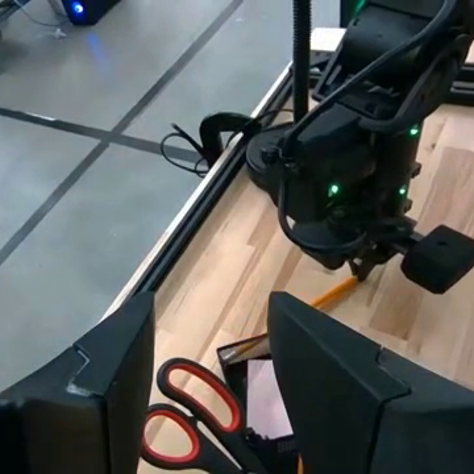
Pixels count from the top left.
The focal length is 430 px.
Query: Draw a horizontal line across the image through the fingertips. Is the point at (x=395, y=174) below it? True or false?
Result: false
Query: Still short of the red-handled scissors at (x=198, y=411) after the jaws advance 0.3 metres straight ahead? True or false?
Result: false
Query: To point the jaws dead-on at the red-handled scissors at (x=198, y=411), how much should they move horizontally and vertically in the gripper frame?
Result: right 0.002 metres; down 0.162 metres
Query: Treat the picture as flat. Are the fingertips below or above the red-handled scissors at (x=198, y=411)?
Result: above
